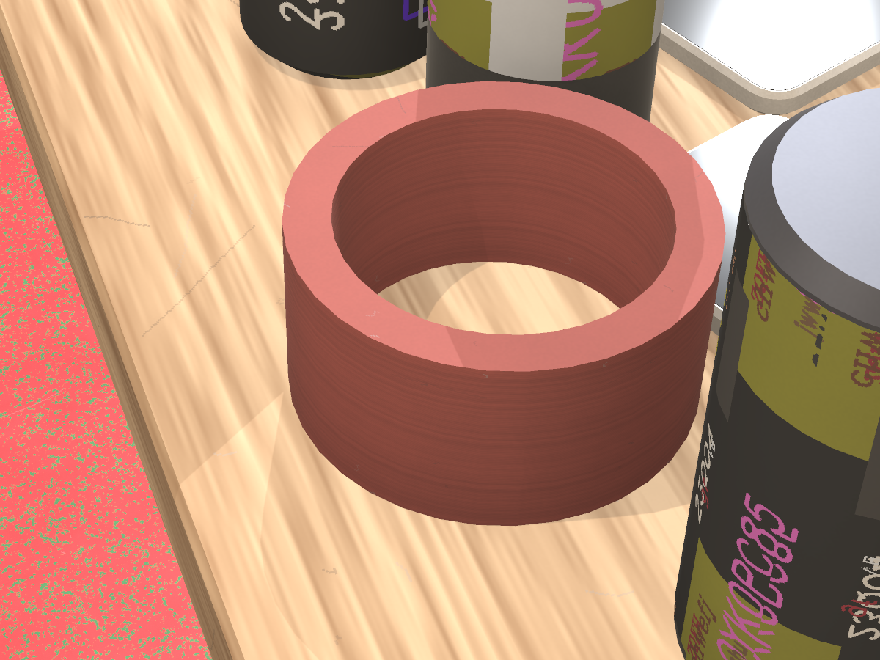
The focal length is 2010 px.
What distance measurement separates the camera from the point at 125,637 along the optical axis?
1469 mm

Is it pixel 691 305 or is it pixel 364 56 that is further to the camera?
pixel 364 56

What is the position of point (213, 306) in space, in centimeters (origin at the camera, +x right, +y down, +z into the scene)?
(-5.5, -0.6, 48.8)

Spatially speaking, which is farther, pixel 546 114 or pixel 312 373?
pixel 546 114

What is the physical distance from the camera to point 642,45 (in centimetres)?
49.7

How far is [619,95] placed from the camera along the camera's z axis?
501mm

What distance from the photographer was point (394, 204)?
0.477 m

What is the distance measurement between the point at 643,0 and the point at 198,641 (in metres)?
1.055

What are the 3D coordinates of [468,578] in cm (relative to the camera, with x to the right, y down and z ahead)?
(0.6, 5.3, 42.9)

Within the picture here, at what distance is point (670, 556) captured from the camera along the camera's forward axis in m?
0.435

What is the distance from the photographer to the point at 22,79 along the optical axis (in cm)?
55.4

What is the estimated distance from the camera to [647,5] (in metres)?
0.488

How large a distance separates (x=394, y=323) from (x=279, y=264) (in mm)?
91

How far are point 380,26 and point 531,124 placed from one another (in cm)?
8.3

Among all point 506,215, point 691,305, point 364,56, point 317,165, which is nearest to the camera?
point 691,305

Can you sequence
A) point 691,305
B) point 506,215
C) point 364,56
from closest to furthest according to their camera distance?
point 691,305 < point 506,215 < point 364,56

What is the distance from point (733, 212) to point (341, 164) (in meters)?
0.110

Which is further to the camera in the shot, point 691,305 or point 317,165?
point 317,165

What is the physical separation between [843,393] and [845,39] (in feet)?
0.830

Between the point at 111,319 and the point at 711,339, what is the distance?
14.5 cm

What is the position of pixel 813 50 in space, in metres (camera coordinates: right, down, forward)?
(0.104, -0.077, 0.556)

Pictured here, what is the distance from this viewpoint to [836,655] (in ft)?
1.220

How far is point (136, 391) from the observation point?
0.469m
